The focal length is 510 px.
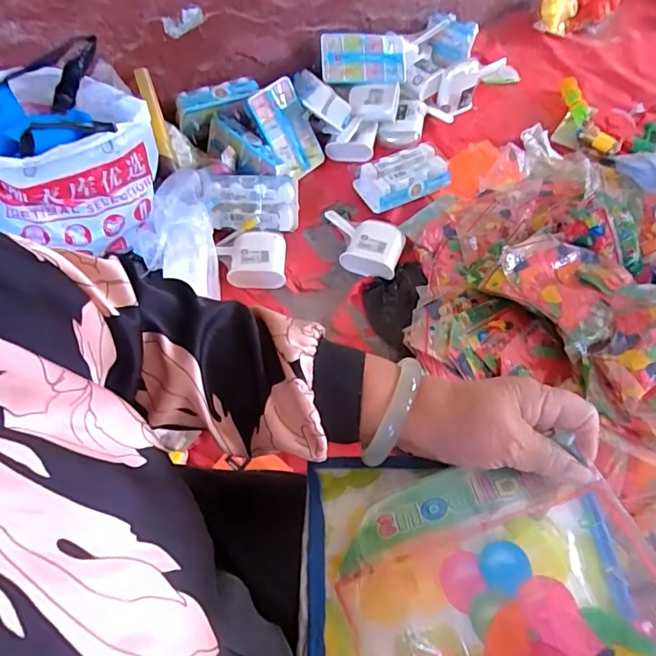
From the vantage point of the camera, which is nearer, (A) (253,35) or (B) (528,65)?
(A) (253,35)

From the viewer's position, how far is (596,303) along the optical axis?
2.761 ft

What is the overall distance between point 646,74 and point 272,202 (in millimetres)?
1057

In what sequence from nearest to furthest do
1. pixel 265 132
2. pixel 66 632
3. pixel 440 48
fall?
pixel 66 632 → pixel 265 132 → pixel 440 48

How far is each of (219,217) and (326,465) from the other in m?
0.724

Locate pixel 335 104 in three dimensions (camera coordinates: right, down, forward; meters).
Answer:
(0.015, -0.454, 1.032)

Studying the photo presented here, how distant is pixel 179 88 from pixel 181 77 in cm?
3.4

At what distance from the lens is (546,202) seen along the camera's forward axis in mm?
1032

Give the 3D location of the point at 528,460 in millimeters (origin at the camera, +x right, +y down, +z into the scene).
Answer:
(121, 79, 305)

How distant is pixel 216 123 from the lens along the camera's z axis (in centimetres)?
105.6

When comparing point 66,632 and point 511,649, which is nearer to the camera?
point 66,632

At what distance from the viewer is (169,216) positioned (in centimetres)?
81.7

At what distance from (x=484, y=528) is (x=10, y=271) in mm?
290

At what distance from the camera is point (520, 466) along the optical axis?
1.007ft

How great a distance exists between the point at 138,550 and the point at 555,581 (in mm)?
227

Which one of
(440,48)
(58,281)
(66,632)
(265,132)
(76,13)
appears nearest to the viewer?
(66,632)

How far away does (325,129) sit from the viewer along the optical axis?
1.130 m

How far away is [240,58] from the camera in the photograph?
1.067 meters

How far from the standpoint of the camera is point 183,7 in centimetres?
91.9

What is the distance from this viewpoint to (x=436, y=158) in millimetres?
1035

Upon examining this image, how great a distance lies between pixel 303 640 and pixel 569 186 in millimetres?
990

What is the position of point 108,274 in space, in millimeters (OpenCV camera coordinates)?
(-129, -32, 299)
